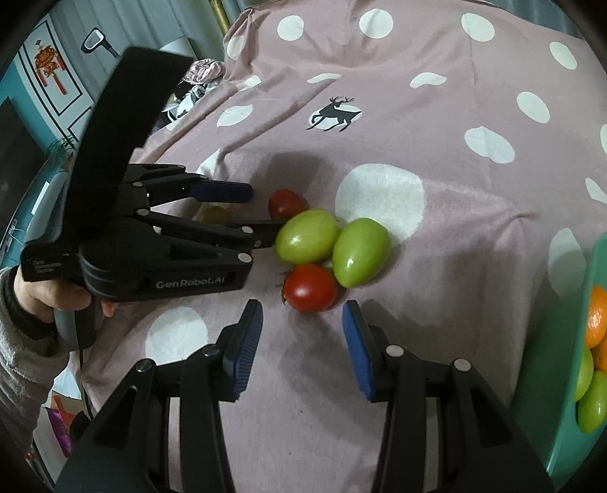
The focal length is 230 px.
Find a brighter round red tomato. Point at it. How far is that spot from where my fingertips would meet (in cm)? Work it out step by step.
Where the fingertips would meet: at (307, 311), depth ≈ 12.9 cm
Brighter round red tomato: at (308, 288), depth ≈ 13.3 cm
Ahead = object depth - fingertip depth = 13.3 - 12.9 = 0.4 cm
Right of the fingertips ≈ 0.1 cm
Down from the fingertips ≈ -1.3 cm
Total distance = √(ahead² + right² + down²) = √(0.4² + 0.1² + (-1.3)²) = 1.4 cm
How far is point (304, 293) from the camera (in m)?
0.133
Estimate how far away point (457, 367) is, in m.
0.061
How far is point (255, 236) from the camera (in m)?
0.143
